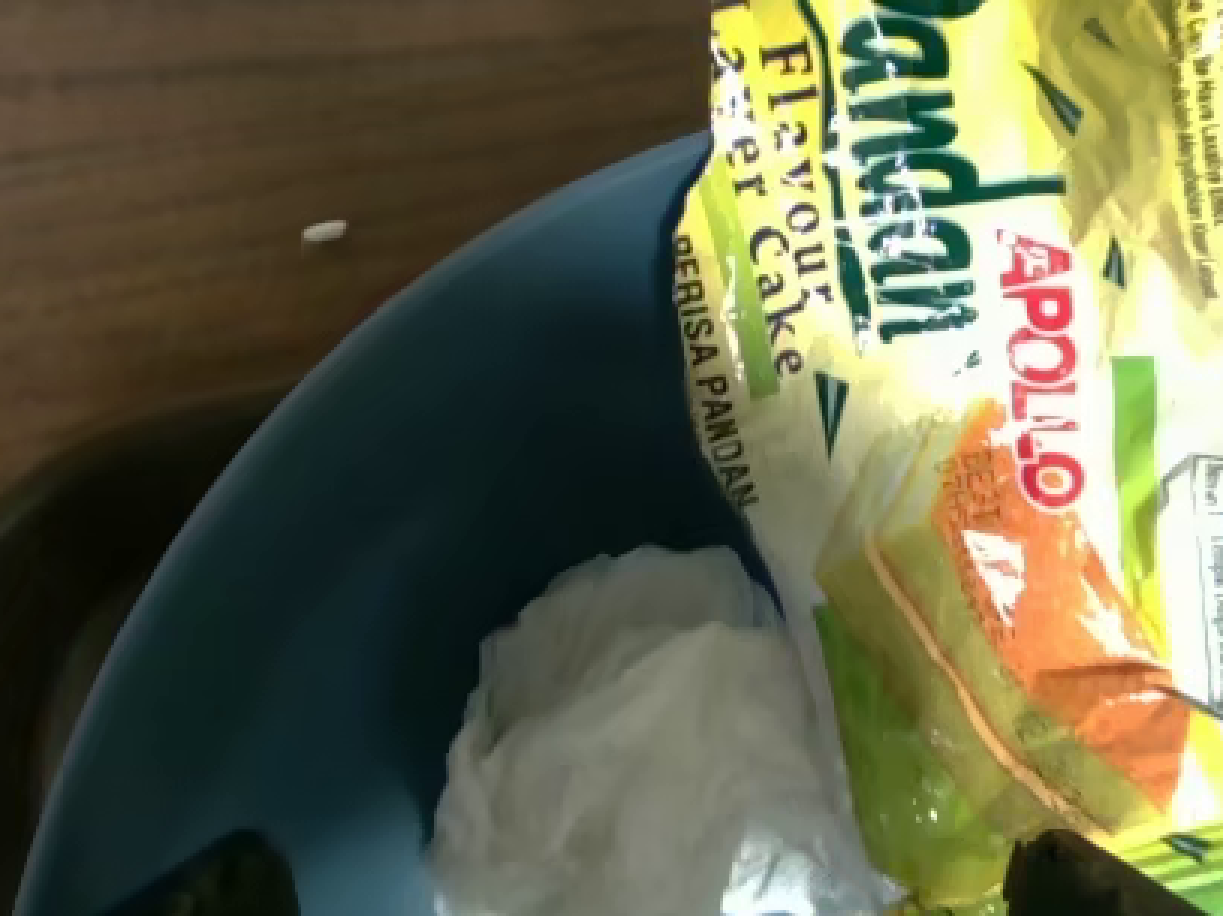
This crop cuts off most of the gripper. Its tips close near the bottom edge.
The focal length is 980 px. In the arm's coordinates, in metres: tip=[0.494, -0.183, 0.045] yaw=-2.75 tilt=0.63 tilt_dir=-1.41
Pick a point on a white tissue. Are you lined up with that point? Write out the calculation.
White tissue: pixel (646, 812)
Where the gripper would land if lowered vertically: (627, 872)
Gap right in the picture: about 0.001 m
Gap up in the picture: about 0.006 m
Picture right, in the arm's axes = (cos(yaw), sin(yaw)) = (cos(-2.75), sin(-2.75)) = (-0.924, -0.382)
Picture up, in the arm's axes = (-sin(yaw), cos(yaw)) = (0.382, -0.924)
Move = gap right * picture right + gap up * picture up = 0.001 * (-0.924, -0.382) + 0.006 * (0.382, -0.924) = (0.001, -0.006) m
New position = tip + move = (0.494, -0.183) + (0.001, -0.006) = (0.495, -0.189) m
Length of the move = sqrt(0.001^2 + (-0.006)^2) = 0.006 m
Lined up (within 0.02 m)? 0.006 < 0.02, so yes
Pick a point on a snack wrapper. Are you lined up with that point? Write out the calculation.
Snack wrapper: pixel (974, 281)
Where the gripper would land if lowered vertically: (627, 872)
Gap right in the picture: about 0.031 m
Gap up in the picture: about 0.061 m
Picture right, in the arm's axes = (cos(yaw), sin(yaw)) = (cos(-2.75), sin(-2.75)) = (-0.924, -0.382)
Picture up, in the arm's axes = (-sin(yaw), cos(yaw)) = (0.382, -0.924)
Move = gap right * picture right + gap up * picture up = 0.031 * (-0.924, -0.382) + 0.061 * (0.382, -0.924) = (-0.005, -0.068) m
New position = tip + move = (0.494, -0.183) + (-0.005, -0.068) = (0.489, -0.251) m
Length of the move = sqrt((-0.005)^2 + (-0.068)^2) = 0.068 m
Lined up (within 0.02 m)? 0.068 >= 0.02, so no
